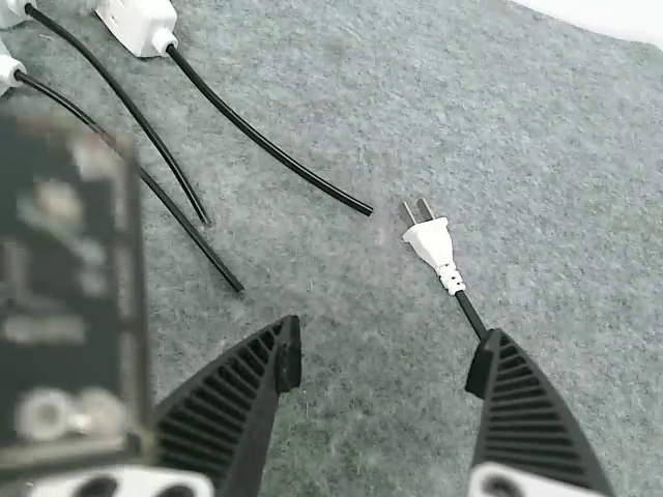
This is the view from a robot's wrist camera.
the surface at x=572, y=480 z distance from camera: 3.0 in
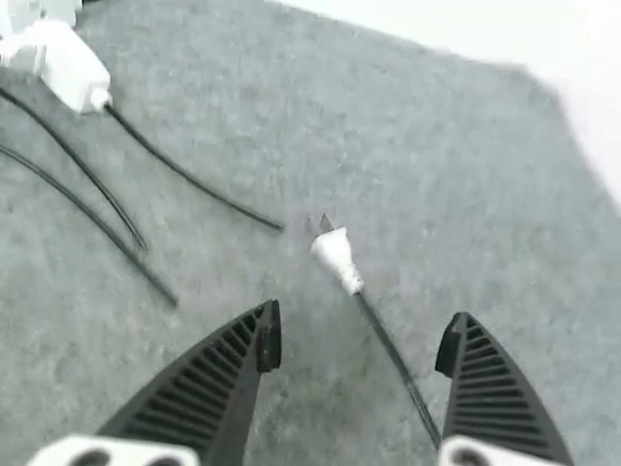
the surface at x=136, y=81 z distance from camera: 11.9 in
